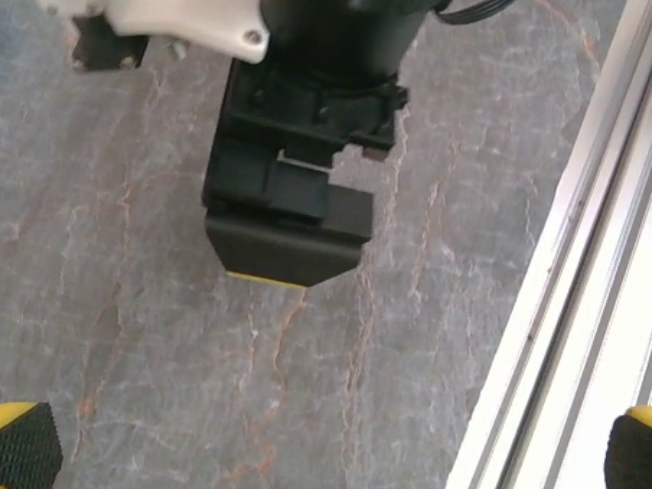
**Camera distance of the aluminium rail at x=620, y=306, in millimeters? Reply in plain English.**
Roughly 318 mm.

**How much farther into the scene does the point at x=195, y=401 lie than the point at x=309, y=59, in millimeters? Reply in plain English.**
Looks like 119 mm.

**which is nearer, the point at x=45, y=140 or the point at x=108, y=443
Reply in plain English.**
The point at x=108, y=443, by the look of it.

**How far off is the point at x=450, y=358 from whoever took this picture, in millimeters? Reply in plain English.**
About 309 mm.

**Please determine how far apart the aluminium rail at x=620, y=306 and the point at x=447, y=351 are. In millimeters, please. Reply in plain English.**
102 mm or so.

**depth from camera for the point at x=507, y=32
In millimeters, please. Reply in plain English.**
Maybe 397 mm.

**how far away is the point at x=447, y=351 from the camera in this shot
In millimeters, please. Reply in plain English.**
That's 311 mm.

